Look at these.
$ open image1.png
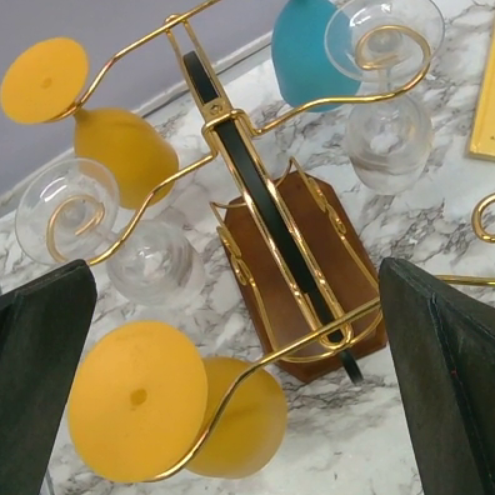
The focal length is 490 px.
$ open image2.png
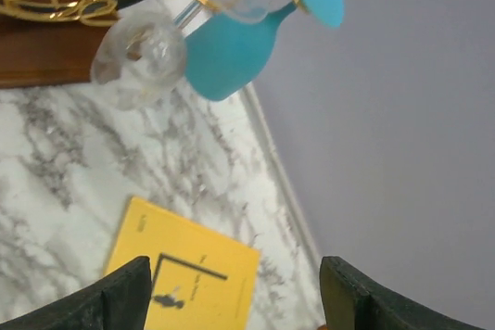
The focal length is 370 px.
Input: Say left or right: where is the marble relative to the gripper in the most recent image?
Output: left
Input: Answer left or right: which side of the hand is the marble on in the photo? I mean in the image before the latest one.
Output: right
